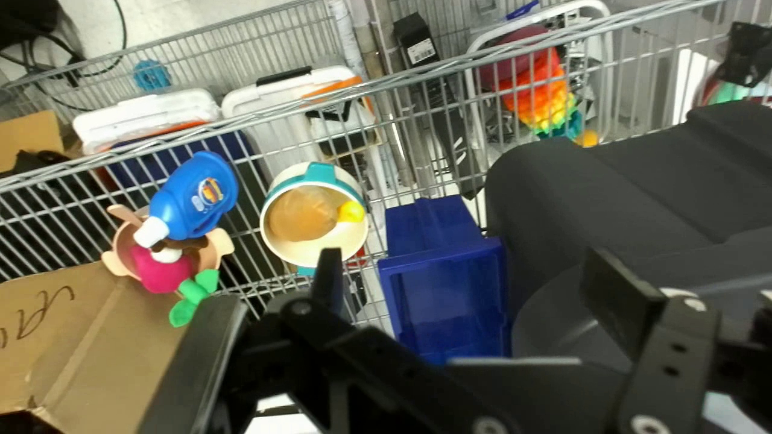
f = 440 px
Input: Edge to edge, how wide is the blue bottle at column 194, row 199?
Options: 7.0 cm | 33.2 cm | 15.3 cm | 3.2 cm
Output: 7.0 cm
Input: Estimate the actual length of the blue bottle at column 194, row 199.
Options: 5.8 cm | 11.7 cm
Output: 11.7 cm
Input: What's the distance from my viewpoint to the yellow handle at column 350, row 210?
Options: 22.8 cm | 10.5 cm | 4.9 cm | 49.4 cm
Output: 49.4 cm
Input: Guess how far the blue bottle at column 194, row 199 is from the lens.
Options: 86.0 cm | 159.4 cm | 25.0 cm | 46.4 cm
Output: 46.4 cm
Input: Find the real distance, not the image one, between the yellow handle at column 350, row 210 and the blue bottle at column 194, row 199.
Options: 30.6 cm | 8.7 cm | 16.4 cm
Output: 16.4 cm
